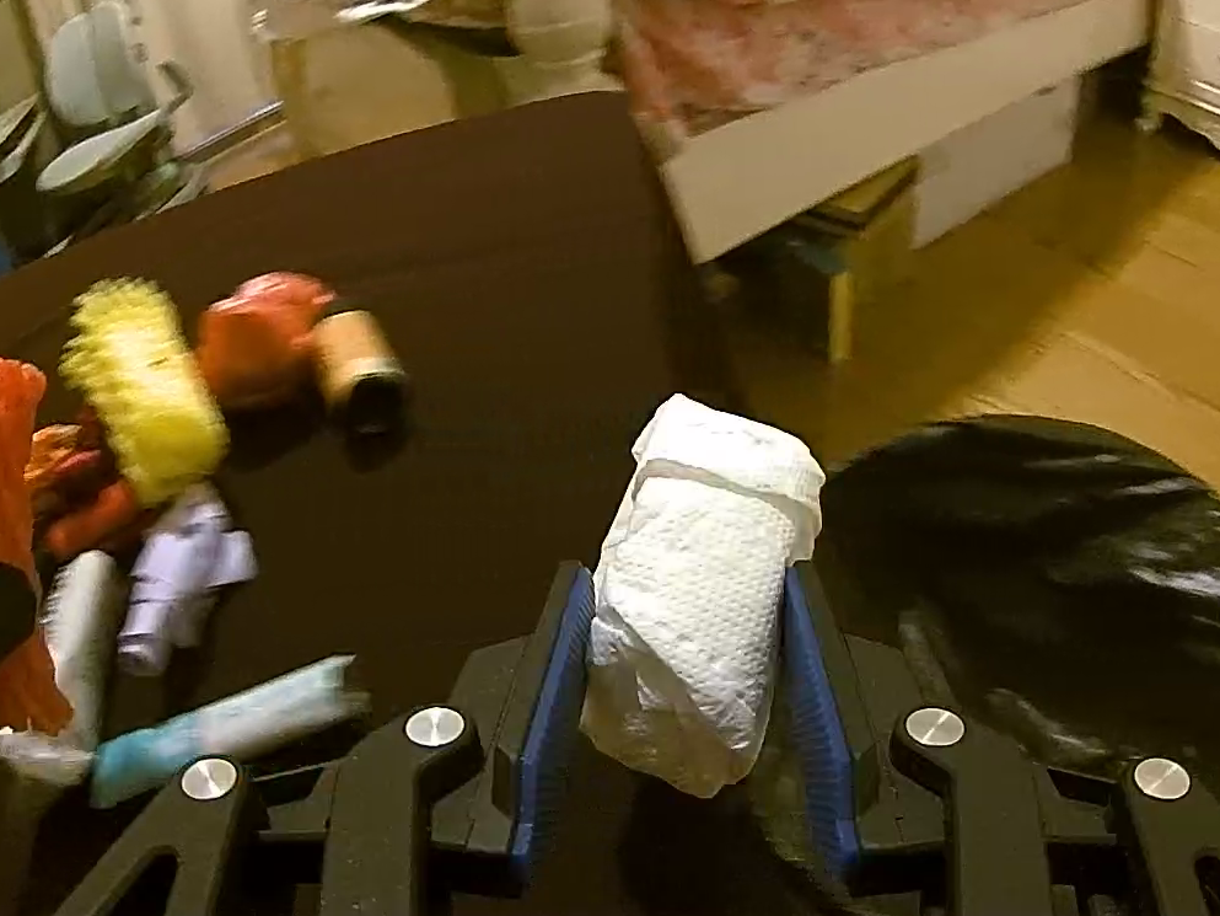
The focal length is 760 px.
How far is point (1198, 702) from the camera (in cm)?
28.2
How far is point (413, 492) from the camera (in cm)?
21.6
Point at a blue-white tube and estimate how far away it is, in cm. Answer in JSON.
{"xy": [307, 700], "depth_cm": 15.2}
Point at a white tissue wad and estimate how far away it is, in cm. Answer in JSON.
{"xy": [718, 512], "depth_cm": 11.7}
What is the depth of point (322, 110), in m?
1.635
